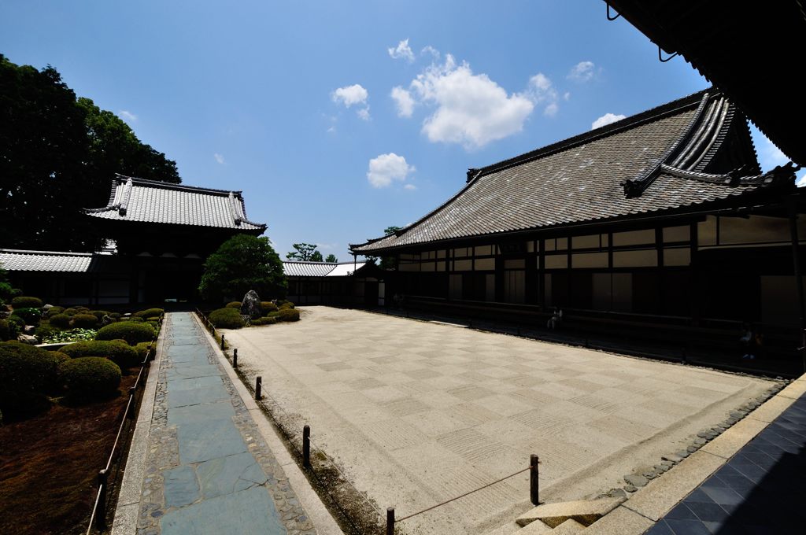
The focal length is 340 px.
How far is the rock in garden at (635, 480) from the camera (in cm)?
427.5
